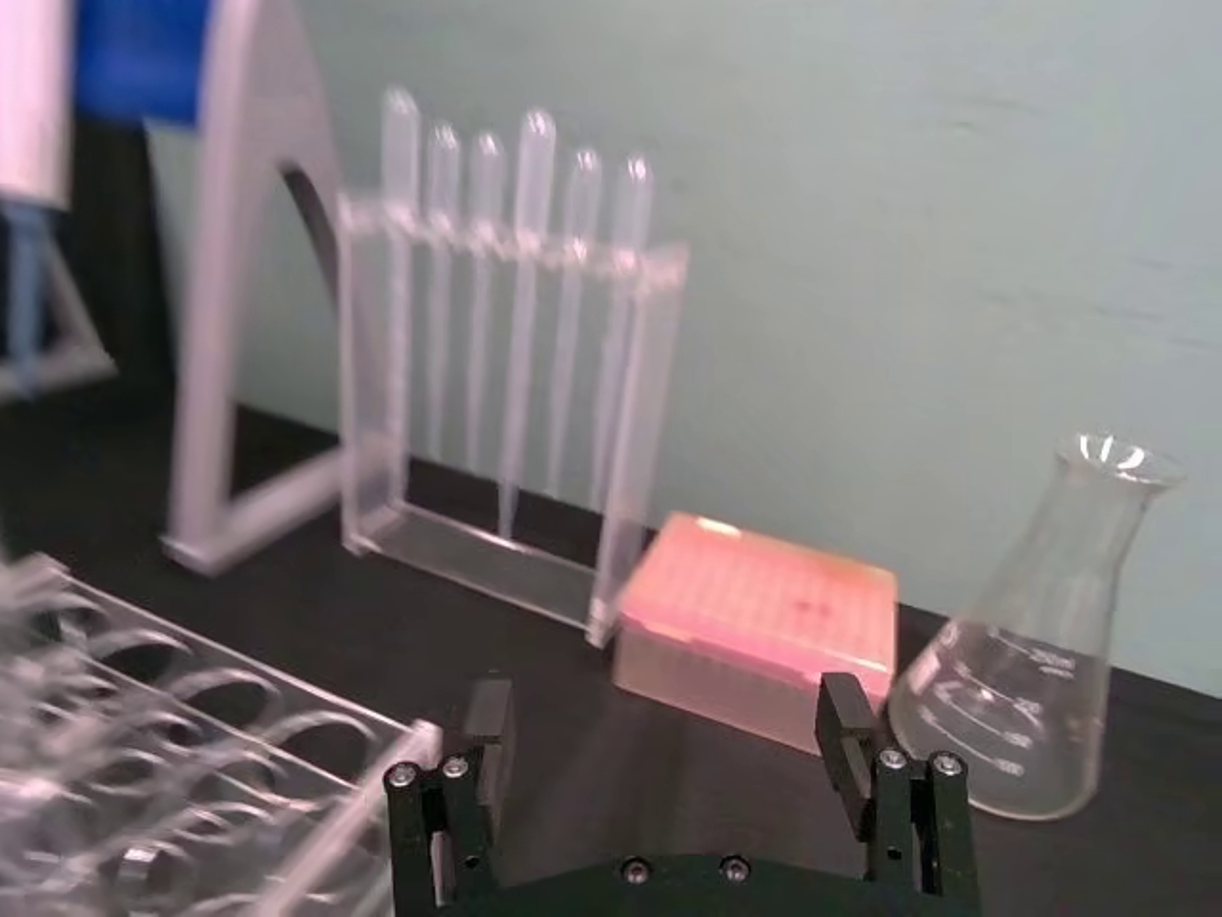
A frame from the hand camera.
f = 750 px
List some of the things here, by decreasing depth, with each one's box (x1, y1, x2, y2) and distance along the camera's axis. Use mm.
clear pipette stand: [340, 90, 687, 646], 800 mm
white plastic stand: [0, 246, 116, 401], 576 mm
blue plastic object: [74, 0, 214, 128], 351 mm
white plastic stand: [164, 0, 342, 573], 341 mm
clear plastic pipette: [424, 122, 462, 460], 332 mm
clear plastic pipette: [382, 88, 420, 499], 330 mm
clear plastic pipette: [466, 134, 506, 474], 325 mm
clear plastic pipette: [546, 149, 601, 497], 317 mm
pink pipette tip box: [613, 514, 897, 751], 310 mm
clear plastic pipette: [498, 109, 556, 539], 308 mm
clear plastic pipette: [590, 157, 653, 508], 298 mm
glass Erlenmeyer flask: [888, 434, 1182, 820], 286 mm

